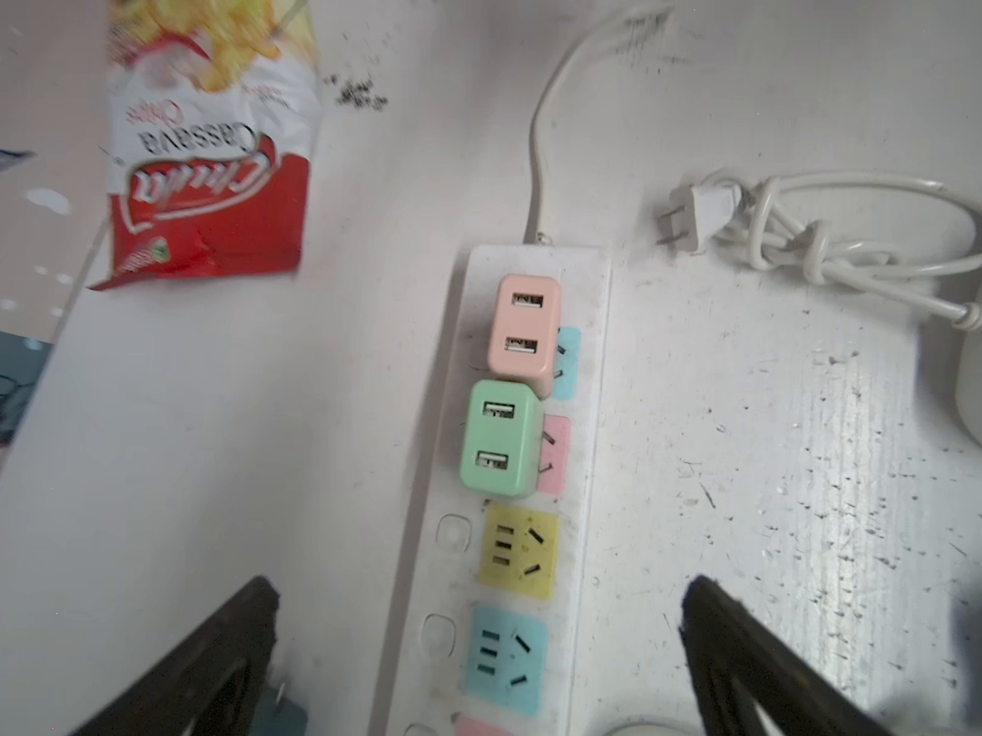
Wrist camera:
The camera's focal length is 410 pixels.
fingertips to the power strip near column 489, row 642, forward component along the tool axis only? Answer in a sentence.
In the pointing direction, the distance still to close between the jaws and the power strip near column 489, row 642 is 2.0 in.
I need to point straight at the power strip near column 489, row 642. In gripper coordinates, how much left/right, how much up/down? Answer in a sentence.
To line the gripper up with the power strip near column 489, row 642 in its own frame, it should move 0.3 in right and 3.9 in down.
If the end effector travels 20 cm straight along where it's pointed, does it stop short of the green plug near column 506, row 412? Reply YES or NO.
NO.
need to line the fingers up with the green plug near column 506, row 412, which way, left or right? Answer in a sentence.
In this image, the green plug near column 506, row 412 sits on the gripper's right.
